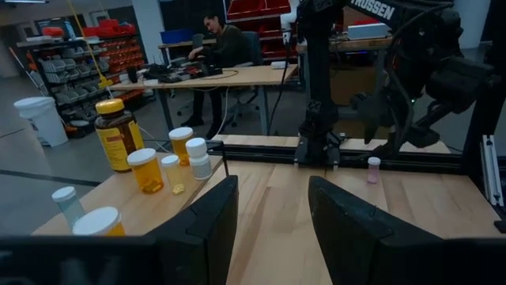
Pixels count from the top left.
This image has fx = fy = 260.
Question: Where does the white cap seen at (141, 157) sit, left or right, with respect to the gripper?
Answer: Left.

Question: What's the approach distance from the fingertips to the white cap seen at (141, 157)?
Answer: Approx. 11.1 inches.

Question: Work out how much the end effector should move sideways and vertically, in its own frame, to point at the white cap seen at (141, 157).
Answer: 7.6 inches left and 4.0 inches down.

